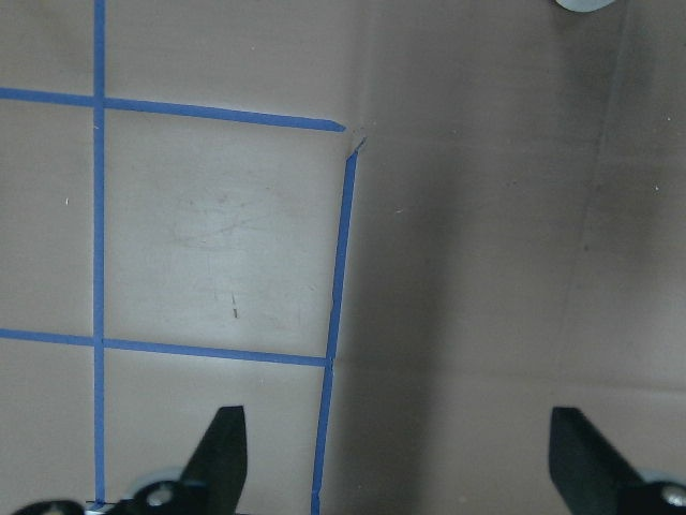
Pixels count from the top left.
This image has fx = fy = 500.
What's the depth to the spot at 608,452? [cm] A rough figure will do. 12
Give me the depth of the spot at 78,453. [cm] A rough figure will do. 53
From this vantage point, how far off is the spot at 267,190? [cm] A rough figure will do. 48
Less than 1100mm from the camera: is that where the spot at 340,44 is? Yes.
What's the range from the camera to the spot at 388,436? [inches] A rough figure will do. 21
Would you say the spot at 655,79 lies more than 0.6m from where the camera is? No.
